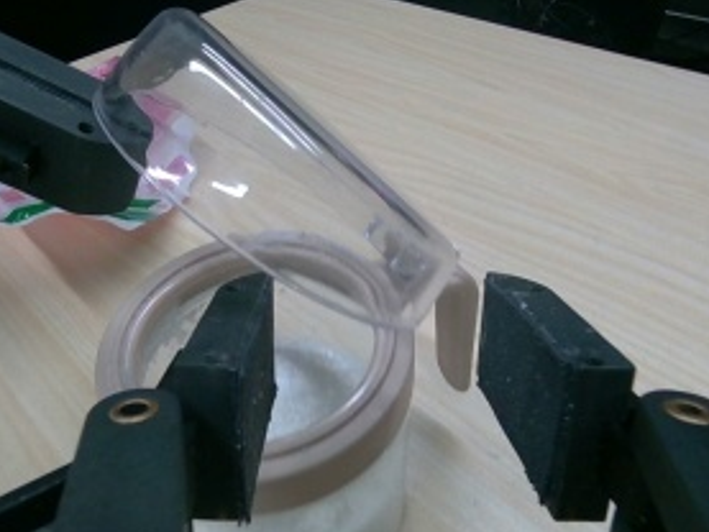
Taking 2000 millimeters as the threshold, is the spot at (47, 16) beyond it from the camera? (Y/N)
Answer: N
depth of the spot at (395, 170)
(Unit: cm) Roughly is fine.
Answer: It's roughly 35 centimeters from the lens.
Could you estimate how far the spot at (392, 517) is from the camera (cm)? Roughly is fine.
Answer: 17 centimeters, roughly.
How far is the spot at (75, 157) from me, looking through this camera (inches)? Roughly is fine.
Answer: It's roughly 4 inches from the lens.
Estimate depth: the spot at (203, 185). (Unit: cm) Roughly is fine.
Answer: Depth: 11 centimeters.
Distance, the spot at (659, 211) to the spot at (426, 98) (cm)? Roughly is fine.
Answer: Best guess: 18 centimeters.
